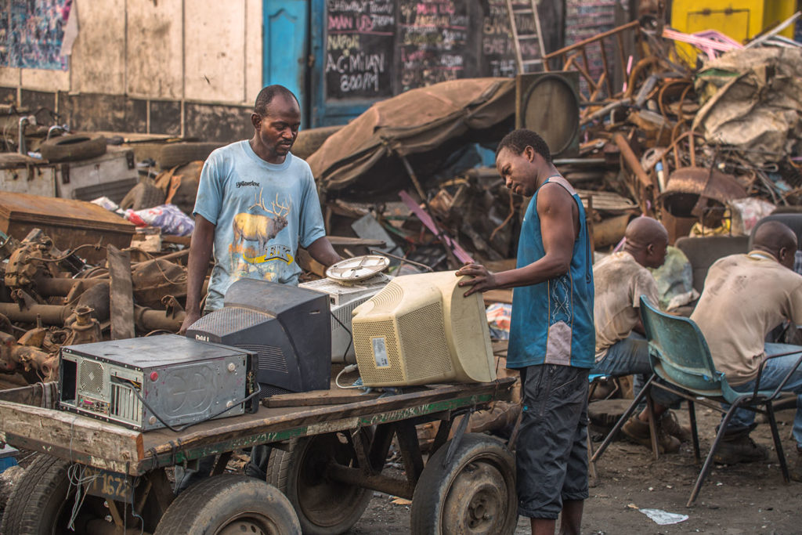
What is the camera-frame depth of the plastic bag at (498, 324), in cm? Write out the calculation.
Opposite edges: (498, 303), (498, 340)
Physical span parallel to the image plane ≈ 30.2 cm
Span in the image = 340 - 303 = 37 px
Focal length ≈ 870 px
Distance = focal length · physical span / span in the image = 870 · 30.2 / 37 = 710.1 cm
